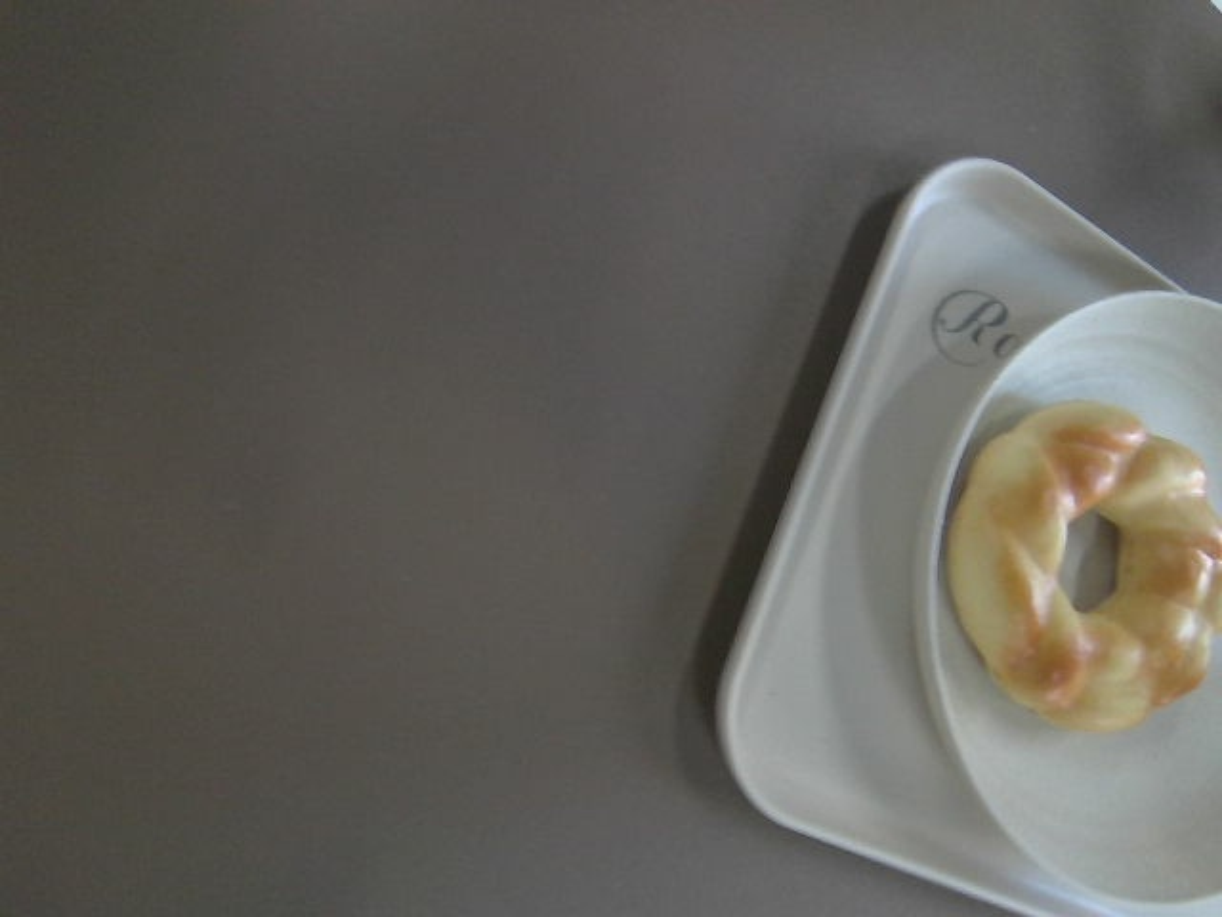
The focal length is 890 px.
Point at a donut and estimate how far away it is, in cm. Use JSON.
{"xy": [1093, 669], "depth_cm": 28.0}
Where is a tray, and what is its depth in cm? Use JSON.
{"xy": [833, 746], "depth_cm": 27.1}
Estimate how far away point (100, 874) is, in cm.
21.0
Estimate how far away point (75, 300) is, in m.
0.21
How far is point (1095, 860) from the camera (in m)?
0.30
